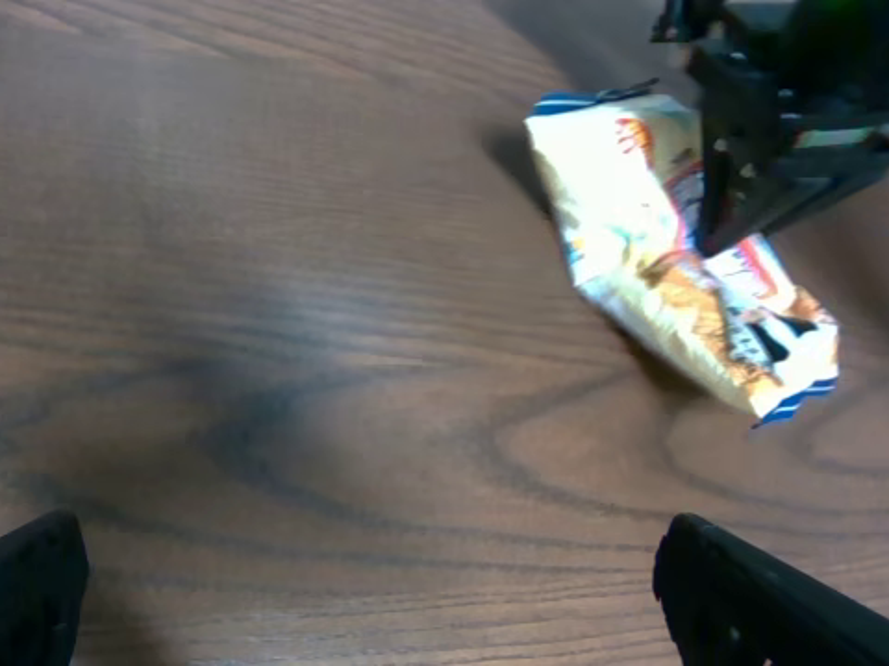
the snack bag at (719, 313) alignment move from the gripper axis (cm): right 17.2; down 4.7
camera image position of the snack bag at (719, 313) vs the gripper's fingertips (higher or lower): higher
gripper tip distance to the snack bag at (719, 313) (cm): 26.4
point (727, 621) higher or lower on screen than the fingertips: lower
